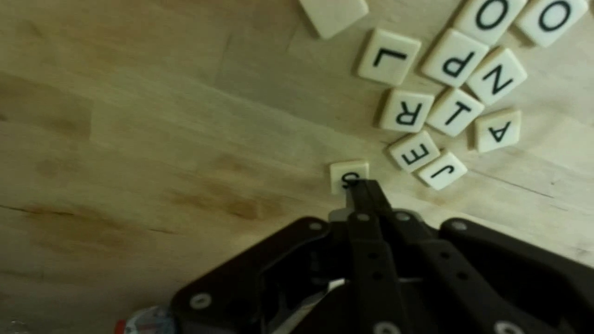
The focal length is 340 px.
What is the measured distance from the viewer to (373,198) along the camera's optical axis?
145mm

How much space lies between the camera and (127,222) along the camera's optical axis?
0.597 ft

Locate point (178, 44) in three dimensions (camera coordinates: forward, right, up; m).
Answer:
(0.124, -0.044, 0.045)

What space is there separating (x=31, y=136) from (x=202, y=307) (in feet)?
0.39

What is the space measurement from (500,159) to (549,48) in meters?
0.06

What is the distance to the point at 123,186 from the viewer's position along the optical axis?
0.17 metres

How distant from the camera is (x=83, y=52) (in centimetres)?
12.4

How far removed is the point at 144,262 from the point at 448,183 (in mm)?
178

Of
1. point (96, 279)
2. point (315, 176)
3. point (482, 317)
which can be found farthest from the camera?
point (96, 279)

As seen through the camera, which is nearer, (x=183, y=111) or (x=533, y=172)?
(x=183, y=111)

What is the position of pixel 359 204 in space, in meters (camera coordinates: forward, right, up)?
(0.140, 0.025, -0.015)

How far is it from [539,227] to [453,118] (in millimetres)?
115

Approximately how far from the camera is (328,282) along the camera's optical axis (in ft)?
0.41

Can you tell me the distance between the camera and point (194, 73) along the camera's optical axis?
0.432ft

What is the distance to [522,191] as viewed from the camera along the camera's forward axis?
18.6cm

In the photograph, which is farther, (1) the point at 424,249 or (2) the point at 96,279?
(2) the point at 96,279

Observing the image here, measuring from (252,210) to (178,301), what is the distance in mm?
98

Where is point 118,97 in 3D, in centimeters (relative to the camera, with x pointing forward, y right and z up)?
(13.6, -7.2, 2.8)

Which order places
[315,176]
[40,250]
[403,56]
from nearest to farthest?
[403,56], [315,176], [40,250]

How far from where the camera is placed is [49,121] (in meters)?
0.14

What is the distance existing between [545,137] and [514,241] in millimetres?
81

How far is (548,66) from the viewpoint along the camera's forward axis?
0.14m
